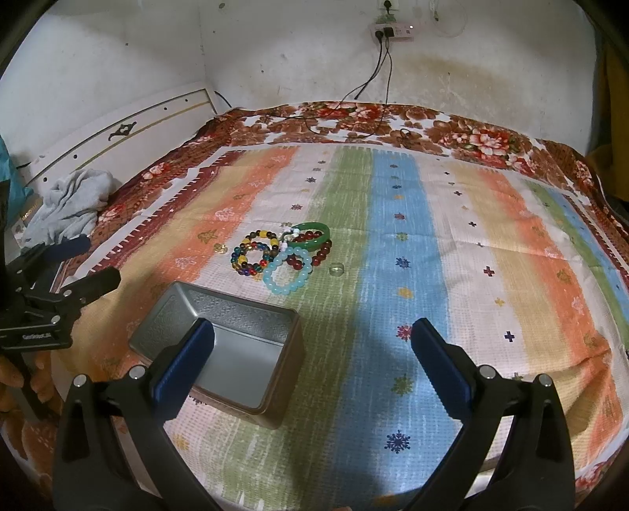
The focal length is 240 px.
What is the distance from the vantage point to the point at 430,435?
0.152m

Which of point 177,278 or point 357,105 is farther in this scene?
point 357,105

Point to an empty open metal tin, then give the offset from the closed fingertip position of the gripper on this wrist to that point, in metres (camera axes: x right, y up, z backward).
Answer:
[232, 346], offset (-0.090, -0.064, -0.110)

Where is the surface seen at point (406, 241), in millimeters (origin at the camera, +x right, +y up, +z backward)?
(144, 20, -357)

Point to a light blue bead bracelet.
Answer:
(285, 275)

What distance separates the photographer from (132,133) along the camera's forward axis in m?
0.682

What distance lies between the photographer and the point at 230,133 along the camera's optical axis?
34.58 inches

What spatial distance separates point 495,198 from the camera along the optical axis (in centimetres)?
44.6

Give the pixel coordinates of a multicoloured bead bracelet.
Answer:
(254, 254)

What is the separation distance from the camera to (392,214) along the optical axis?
41.3 centimetres

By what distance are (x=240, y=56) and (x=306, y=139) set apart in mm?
744

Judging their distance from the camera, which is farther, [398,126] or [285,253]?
[398,126]

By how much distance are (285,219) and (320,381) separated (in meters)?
0.283

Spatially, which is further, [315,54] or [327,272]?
[315,54]

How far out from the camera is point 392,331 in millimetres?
244

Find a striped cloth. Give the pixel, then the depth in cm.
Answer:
[472, 275], 29.3 cm

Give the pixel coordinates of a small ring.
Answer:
(337, 269)

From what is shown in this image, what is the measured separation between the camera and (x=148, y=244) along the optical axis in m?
0.389

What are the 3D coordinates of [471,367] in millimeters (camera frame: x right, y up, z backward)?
(55, -40, -65)

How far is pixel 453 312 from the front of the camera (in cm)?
25.3

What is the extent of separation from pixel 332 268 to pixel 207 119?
1.177 m

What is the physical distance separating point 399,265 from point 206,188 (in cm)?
48.2

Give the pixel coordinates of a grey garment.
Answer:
(75, 201)
